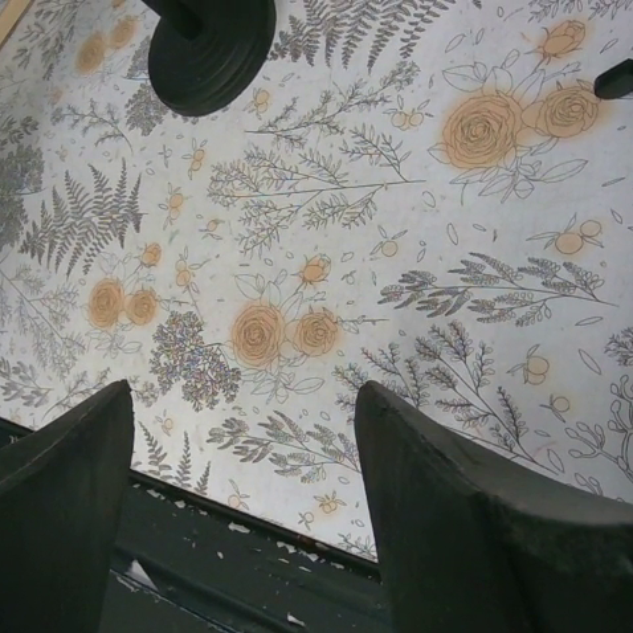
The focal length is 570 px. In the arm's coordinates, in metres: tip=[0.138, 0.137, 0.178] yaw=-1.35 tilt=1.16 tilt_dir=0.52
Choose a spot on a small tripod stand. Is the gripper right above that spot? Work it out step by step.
Small tripod stand: pixel (628, 76)
Where the gripper would land: (443, 413)
Offset right in the image ≈ 0.096 m
Offset up in the image ≈ 0.144 m
Image right, in the arm's axes = (cos(yaw), sin(yaw)) = (cos(-1.35), sin(-1.35)) = (0.219, -0.976)
Image up, in the arm's axes = (-sin(yaw), cos(yaw)) = (0.976, 0.219)
Move = offset right * image right + offset up * image up = 0.096 * (0.219, -0.976) + 0.144 * (0.976, 0.219) = (0.162, -0.062) m
New position = tip + move = (0.138, 0.137) + (0.162, -0.062) = (0.300, 0.075) m
Length of the move = sqrt(0.162^2 + (-0.062)^2) = 0.173 m
Lined up (within 0.02 m)? 0.173 >= 0.02, so no
